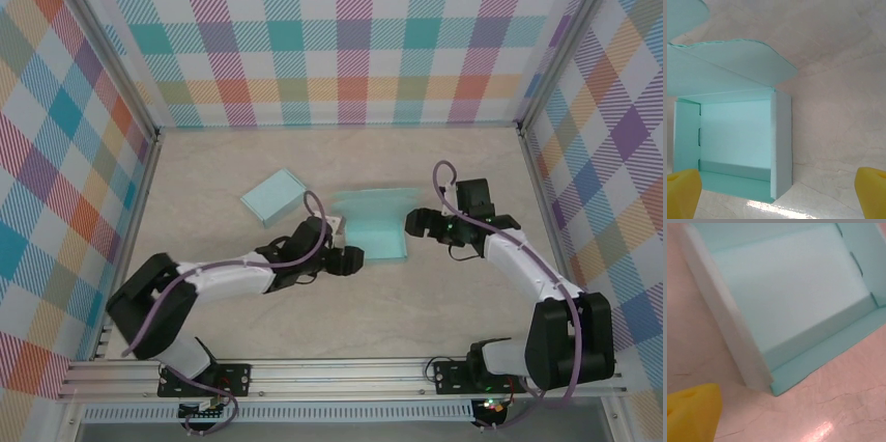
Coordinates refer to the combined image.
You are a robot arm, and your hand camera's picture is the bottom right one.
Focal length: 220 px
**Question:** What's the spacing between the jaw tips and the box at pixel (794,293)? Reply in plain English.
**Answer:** Distance from the claw tips to the box at pixel (794,293) is estimated at 10.8 cm.

